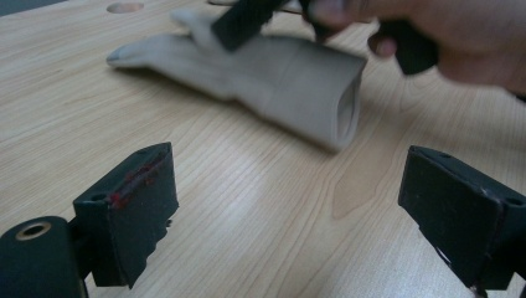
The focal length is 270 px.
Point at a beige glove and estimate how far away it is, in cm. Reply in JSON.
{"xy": [293, 77], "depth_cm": 19.2}
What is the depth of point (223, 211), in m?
0.157
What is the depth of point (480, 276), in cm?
6.6
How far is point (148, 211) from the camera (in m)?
0.077
